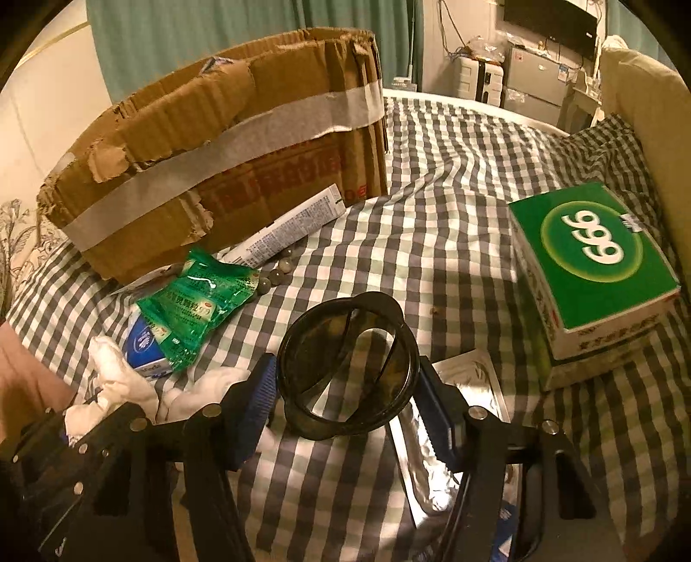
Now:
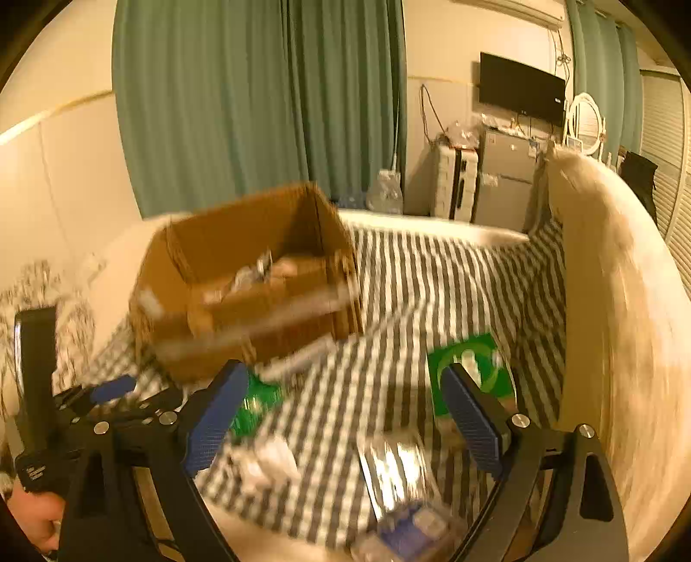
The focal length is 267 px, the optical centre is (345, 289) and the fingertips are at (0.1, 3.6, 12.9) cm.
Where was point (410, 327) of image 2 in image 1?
[459, 191]
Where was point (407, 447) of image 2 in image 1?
[474, 386]
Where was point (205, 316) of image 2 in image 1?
[115, 146]
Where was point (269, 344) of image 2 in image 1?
[233, 205]
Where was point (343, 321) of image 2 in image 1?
[358, 170]
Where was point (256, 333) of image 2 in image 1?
[205, 177]
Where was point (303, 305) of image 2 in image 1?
[286, 122]
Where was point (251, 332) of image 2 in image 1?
[197, 174]
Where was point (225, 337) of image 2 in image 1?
[155, 189]
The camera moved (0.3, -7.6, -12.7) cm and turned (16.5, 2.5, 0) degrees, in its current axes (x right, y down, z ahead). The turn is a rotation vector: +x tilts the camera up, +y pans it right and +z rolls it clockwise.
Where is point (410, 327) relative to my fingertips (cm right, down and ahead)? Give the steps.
Same point in image 1: (459, 191)
Lens distortion: too large to triangulate
Estimated depth: about 36.2 cm
Right of the camera: about 9.1 cm
Down from the camera: about 5.2 cm
From the fingertips = (right, down, depth) - fingertips = (9.1, 5.2, 36.2) - (0.1, 3.6, 12.9) = (9.0, 1.6, 23.3) cm
Between the fingers? no
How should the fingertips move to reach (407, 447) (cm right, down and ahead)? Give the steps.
Same point in image 1: (474, 386)
Lens distortion: large, but it has little effect on this depth
Without the rotation = (474, 386) rotated by (-16.5, -2.5, 0) degrees = (480, 483)
Parallax in x = 480 - 407 = 73 px
Pixels from centre = 480 - 345 = 135 px
Depth = (focal length * move right - pixels from centre * move ahead) / parallax = (267 * 0.3 - 135 * (-12.7)) / 73 = (80.1 - (-1714.5)) / 73 = 1794.6 / 73 = 24.6 cm
Right of the camera: about 6.6 cm
Down from the camera: about 17.0 cm
From the fingertips = (right, down, depth) - fingertips = (6.6, 17.0, 24.6) - (0.1, 3.6, 12.9) = (6.5, 13.4, 11.7) cm
Between the fingers? no
